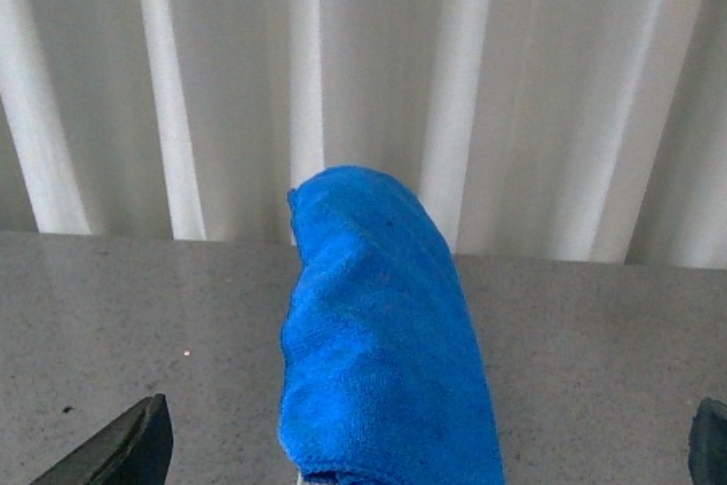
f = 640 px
What forward distance along the gripper's pointing direction separates the fingertips from the towel at (382, 346)? In inches, please.

7.8 in in the pointing direction.

